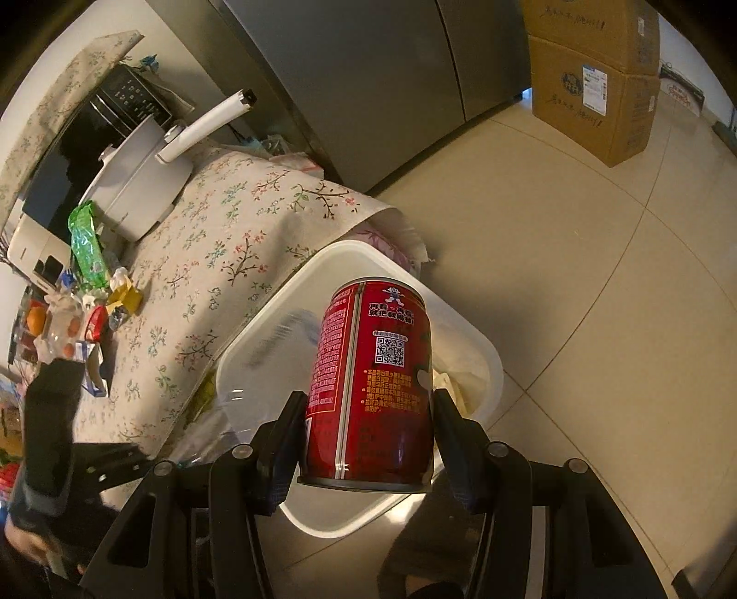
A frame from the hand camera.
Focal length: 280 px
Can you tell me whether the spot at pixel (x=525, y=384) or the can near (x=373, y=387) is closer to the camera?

can near (x=373, y=387)

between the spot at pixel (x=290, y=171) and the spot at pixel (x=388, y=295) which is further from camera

spot at pixel (x=290, y=171)

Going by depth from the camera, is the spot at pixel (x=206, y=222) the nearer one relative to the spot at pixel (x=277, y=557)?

Yep.

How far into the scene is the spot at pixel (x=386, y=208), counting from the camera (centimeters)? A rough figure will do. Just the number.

29

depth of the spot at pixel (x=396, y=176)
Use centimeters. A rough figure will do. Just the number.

66

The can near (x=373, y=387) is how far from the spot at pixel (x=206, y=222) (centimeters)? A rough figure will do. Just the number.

36

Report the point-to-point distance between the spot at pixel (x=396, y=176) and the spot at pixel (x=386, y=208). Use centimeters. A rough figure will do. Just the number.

45

